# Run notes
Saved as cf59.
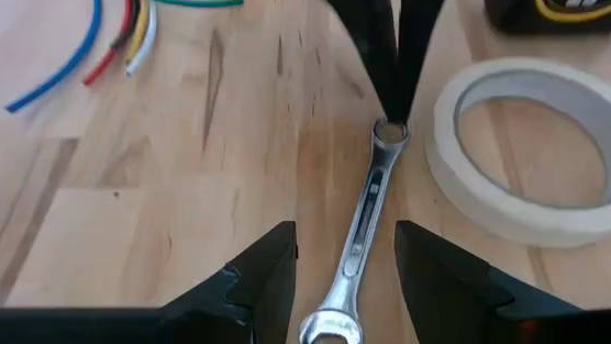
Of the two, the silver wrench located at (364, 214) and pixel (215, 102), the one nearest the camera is the silver wrench located at (364, 214).
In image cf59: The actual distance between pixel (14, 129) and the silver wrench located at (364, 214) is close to 0.200 m.
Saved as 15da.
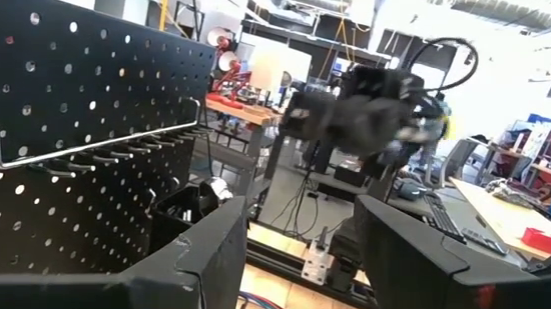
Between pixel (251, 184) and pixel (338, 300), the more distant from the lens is pixel (251, 184).
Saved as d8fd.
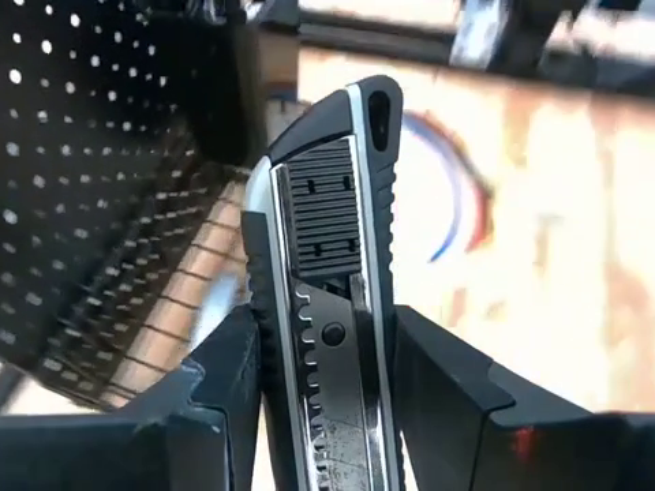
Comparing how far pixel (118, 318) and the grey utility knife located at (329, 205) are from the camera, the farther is pixel (118, 318).
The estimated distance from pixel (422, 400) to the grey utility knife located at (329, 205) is 0.041 m.
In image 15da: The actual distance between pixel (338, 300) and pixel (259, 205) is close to 2.141 m.
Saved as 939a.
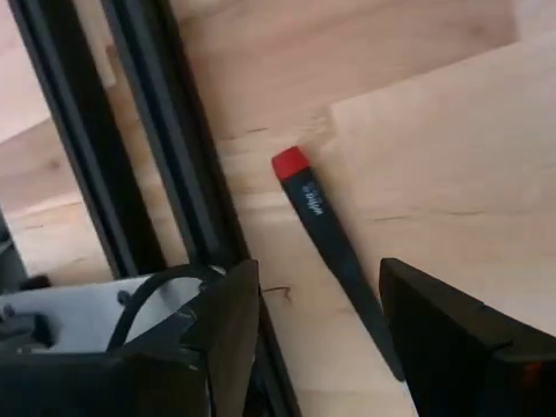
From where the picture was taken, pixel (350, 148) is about 0.145 m away.
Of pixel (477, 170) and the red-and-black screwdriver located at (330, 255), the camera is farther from the red-and-black screwdriver located at (330, 255).
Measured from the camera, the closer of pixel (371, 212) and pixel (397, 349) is pixel (397, 349).
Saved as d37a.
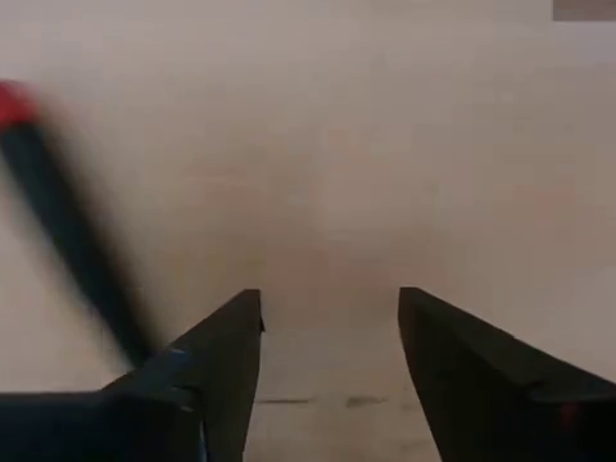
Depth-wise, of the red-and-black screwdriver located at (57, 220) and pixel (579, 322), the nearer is the red-and-black screwdriver located at (57, 220).
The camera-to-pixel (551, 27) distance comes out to 0.113 m.
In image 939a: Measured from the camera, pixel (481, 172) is 0.129 m away.
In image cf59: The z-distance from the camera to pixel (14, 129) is 0.204 m.
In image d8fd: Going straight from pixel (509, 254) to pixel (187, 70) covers 0.351 m.
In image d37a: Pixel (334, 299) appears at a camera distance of 0.112 m.
